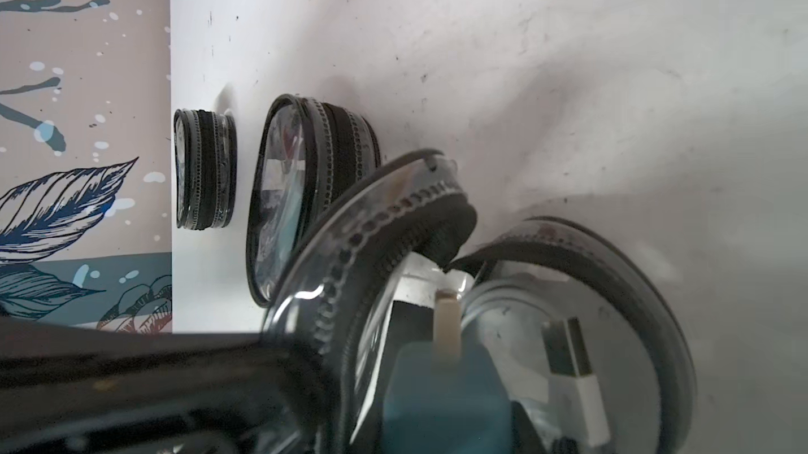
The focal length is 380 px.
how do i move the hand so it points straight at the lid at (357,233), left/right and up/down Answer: left 1.6 cm / up 5.3 cm
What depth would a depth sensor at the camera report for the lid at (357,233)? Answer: 6.8 cm
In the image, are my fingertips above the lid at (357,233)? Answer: no
